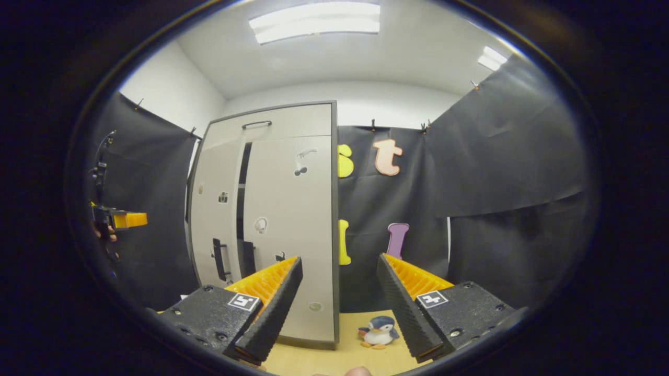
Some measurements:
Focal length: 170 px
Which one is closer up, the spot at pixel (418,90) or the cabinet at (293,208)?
The cabinet at (293,208) is closest.
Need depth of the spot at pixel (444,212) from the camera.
Estimated at 79.7 cm.
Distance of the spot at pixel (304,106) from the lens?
The spot at pixel (304,106) sits about 50.4 cm away.
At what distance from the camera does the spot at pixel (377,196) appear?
I'd estimate 93.7 cm.
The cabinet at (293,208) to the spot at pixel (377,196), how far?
The distance is about 61.8 cm.
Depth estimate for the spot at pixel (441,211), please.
It's 83.1 cm away.
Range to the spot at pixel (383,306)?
Somewhere near 81.2 cm.
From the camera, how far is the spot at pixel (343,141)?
I'd estimate 106.9 cm.
